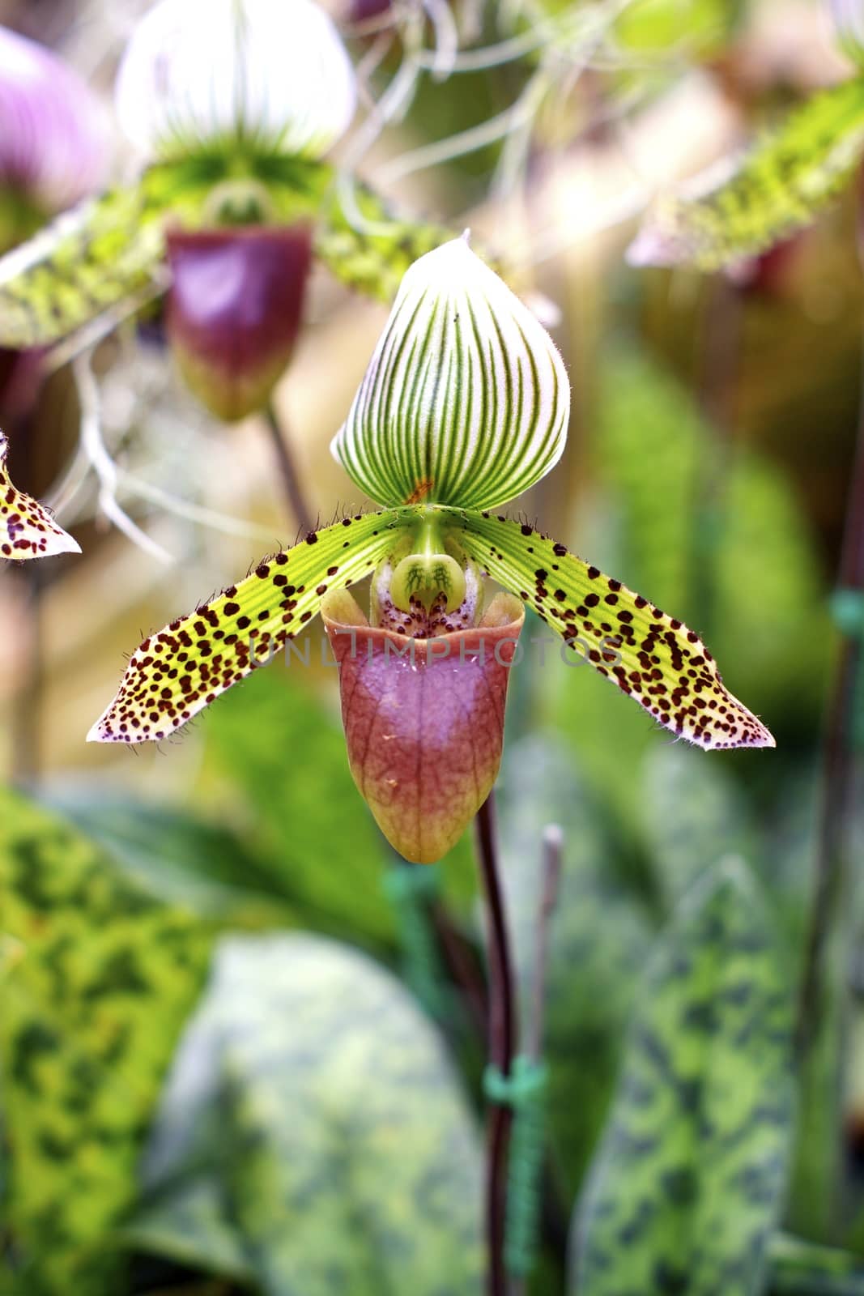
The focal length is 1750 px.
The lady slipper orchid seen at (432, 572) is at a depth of 26.9 cm.
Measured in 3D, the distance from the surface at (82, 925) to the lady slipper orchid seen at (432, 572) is 14.5 cm.
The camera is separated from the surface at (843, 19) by 33.7 cm.
